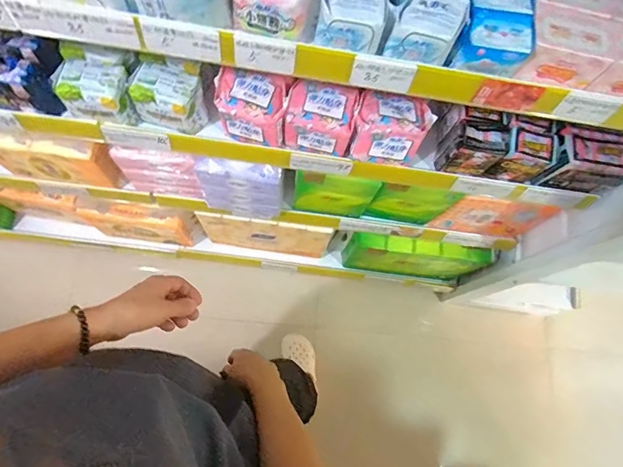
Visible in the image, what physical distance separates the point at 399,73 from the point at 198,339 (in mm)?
1087

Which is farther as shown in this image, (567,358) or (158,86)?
(567,358)

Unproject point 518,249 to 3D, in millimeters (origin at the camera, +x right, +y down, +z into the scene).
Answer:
(523, 41, 1027)

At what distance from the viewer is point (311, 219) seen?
3.262 ft

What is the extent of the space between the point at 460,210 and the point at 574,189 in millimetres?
218

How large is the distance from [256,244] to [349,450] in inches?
30.74

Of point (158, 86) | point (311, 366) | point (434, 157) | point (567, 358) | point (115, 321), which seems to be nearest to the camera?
point (115, 321)

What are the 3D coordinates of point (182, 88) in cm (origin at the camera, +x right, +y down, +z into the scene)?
(-20.4, -22.9, 64.3)

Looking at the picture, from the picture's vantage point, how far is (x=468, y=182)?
0.722 m

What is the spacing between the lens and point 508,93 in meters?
0.494

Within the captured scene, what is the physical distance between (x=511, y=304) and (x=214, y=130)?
1.094m

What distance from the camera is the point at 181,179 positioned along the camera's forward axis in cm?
86.9

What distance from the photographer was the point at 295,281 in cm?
132.4

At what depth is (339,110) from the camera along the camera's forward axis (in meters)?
0.651

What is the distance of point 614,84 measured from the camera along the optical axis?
47.8 centimetres

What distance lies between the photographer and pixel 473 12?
451mm

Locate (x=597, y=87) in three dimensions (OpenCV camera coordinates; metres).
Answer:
(0.341, -0.174, 0.484)

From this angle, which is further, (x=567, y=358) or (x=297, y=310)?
(x=567, y=358)

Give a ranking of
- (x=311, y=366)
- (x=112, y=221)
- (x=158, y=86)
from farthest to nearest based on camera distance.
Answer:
(x=311, y=366), (x=112, y=221), (x=158, y=86)

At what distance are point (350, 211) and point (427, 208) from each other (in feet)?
0.560

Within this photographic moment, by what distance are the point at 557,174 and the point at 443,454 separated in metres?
1.048

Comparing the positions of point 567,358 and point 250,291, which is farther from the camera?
point 567,358

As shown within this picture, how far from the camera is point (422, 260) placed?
1.105 metres
